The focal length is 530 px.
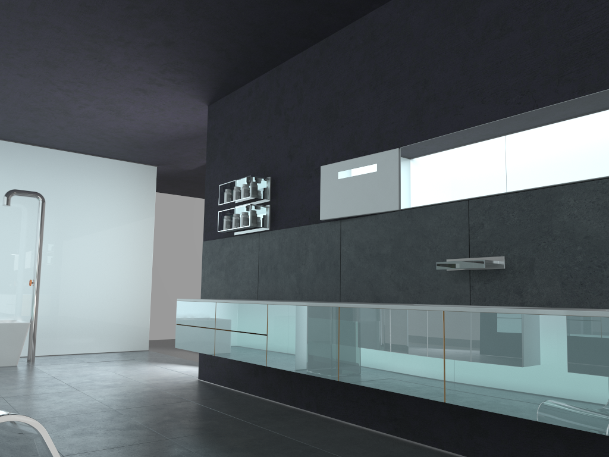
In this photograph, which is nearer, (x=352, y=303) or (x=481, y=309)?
(x=481, y=309)

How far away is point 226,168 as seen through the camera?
6.90 metres

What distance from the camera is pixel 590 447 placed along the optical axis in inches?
123

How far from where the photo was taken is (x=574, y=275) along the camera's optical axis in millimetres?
3257

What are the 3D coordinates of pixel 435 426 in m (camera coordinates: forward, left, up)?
(4.01, -1.00, -1.41)

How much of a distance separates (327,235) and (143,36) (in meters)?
2.82

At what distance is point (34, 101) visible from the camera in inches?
291

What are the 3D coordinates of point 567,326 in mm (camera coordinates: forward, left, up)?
(2557, -1273, -421)

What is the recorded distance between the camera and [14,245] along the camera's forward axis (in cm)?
925

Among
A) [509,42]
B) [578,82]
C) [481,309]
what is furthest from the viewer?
[509,42]

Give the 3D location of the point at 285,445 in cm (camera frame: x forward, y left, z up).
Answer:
(400, 14, -156)

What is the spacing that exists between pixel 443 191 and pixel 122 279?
26.0ft

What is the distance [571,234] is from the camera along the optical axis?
10.8ft

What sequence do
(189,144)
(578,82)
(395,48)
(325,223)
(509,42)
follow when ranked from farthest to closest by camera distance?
(189,144)
(325,223)
(395,48)
(509,42)
(578,82)

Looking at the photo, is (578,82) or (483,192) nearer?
(578,82)

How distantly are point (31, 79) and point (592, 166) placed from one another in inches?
252

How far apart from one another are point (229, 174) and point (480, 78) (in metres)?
3.71

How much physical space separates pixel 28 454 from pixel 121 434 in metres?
3.27

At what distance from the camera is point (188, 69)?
6.25 m

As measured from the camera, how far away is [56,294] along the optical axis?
9.62 m

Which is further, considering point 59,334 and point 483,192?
point 59,334

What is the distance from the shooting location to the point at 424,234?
421 centimetres

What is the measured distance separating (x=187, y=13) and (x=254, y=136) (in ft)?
5.70
